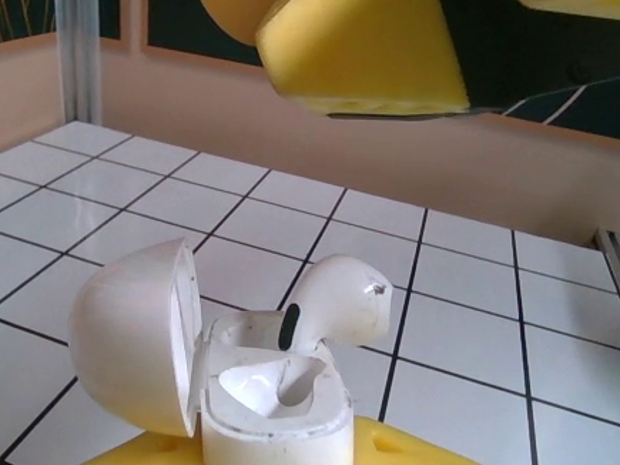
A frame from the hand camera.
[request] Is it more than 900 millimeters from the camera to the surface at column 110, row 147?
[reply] no
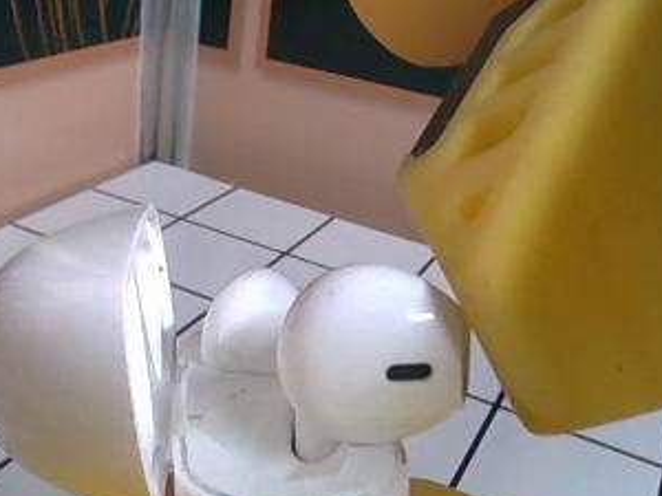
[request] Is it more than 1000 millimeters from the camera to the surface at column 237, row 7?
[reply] no
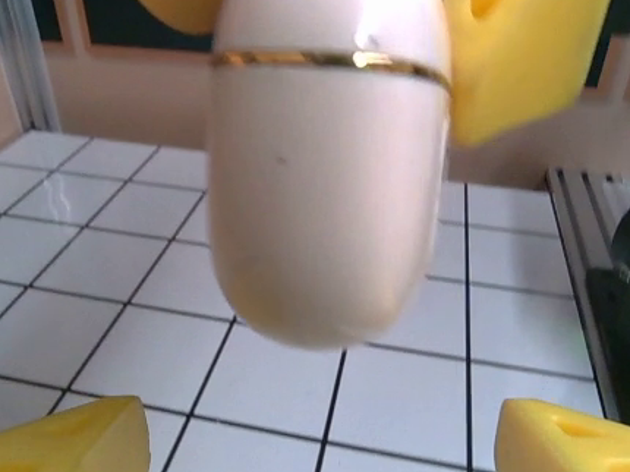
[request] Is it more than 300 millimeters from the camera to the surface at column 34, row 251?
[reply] yes
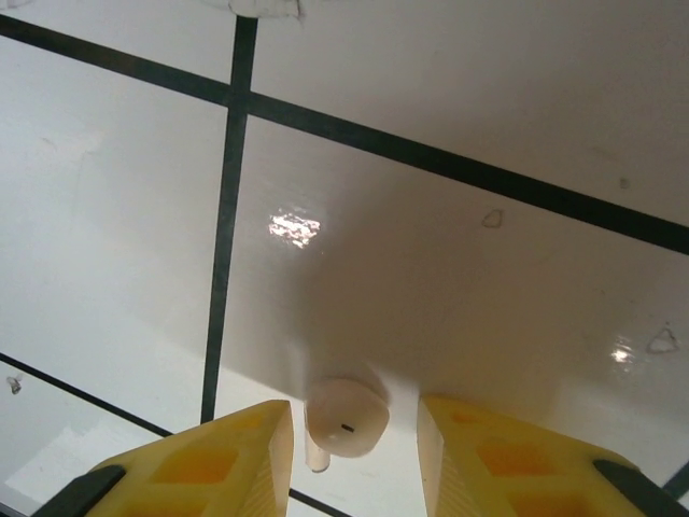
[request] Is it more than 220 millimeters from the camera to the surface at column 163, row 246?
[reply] no
